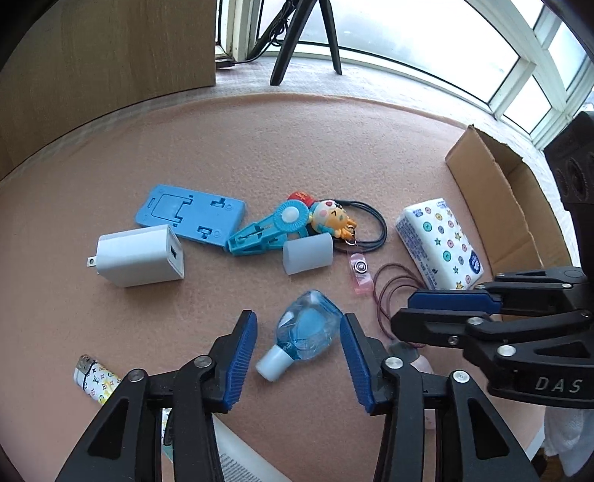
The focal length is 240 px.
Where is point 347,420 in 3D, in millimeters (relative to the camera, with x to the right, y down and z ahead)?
(28, 97, 98)

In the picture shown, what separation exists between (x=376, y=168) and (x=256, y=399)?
0.641ft

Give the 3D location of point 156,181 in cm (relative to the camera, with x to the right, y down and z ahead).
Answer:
(-10.5, -4.7, 15.0)

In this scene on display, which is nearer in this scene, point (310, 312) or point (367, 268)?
point (310, 312)

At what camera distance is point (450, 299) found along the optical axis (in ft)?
0.33

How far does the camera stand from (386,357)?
7.6 centimetres

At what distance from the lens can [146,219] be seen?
127 millimetres

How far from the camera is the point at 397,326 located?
0.324ft

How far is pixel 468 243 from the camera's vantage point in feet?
0.45

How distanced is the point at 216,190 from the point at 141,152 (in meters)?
0.09

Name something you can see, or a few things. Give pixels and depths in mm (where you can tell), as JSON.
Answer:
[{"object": "white USB charger", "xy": [139, 256], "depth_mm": 91}, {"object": "blue phone stand", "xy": [191, 214], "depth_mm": 132}, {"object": "pink felt-covered worktop", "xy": [297, 148], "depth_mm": 186}, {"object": "patterned lighter", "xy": [95, 380]}, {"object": "blue clip", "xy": [267, 233], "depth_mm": 121}, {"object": "grey cap", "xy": [308, 253], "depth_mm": 124}]

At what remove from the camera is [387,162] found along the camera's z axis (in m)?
0.20

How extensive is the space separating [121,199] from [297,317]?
0.15 metres

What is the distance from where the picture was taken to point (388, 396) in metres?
0.06

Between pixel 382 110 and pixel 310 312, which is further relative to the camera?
pixel 382 110

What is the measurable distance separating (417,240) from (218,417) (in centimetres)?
15.7

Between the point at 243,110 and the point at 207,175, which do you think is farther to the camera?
the point at 243,110

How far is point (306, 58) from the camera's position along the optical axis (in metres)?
0.32
